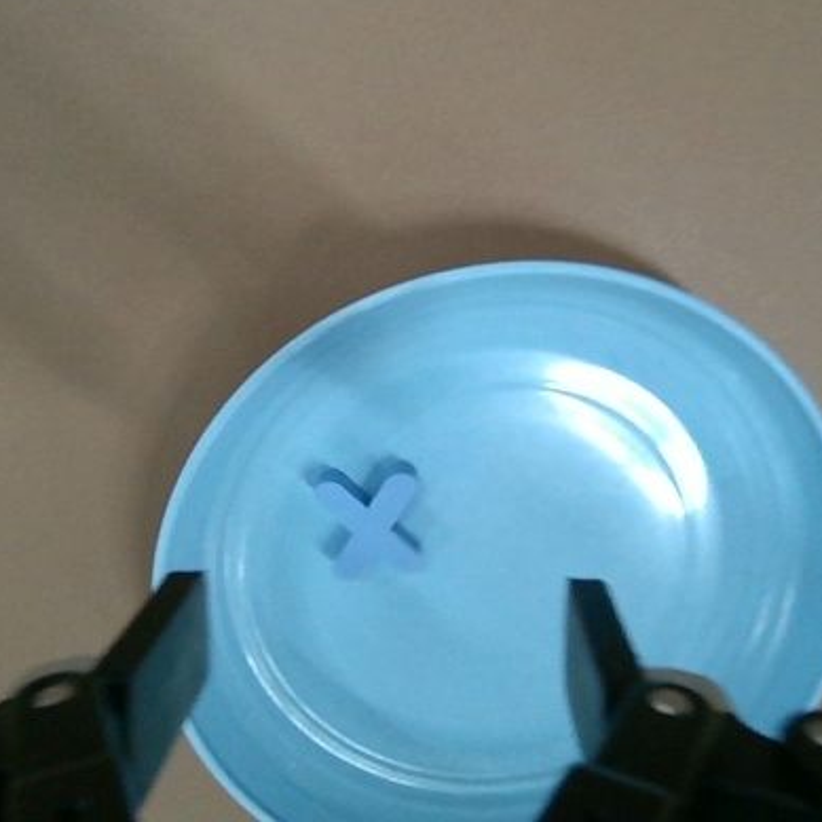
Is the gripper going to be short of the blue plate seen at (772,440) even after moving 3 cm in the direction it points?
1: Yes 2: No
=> 1
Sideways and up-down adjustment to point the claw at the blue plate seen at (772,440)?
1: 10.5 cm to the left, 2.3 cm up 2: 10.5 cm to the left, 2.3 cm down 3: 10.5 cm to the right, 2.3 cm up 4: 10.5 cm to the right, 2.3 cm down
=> 3
